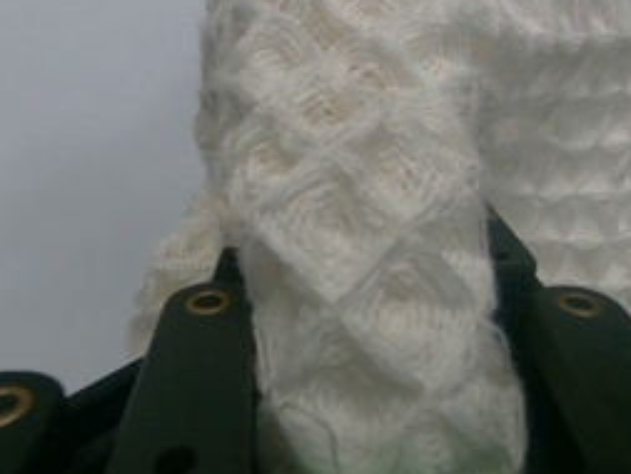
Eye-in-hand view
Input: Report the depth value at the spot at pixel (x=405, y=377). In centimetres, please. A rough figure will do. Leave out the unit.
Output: 6
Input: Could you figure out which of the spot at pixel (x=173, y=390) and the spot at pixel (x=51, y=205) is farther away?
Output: spot at pixel (x=51, y=205)
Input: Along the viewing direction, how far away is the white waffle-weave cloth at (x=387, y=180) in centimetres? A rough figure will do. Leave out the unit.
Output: 7
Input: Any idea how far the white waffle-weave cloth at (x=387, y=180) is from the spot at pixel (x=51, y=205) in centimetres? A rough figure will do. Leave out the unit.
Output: 18
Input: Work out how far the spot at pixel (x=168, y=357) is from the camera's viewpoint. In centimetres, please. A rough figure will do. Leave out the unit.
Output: 7
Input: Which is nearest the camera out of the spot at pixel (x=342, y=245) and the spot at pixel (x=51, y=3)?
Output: spot at pixel (x=342, y=245)
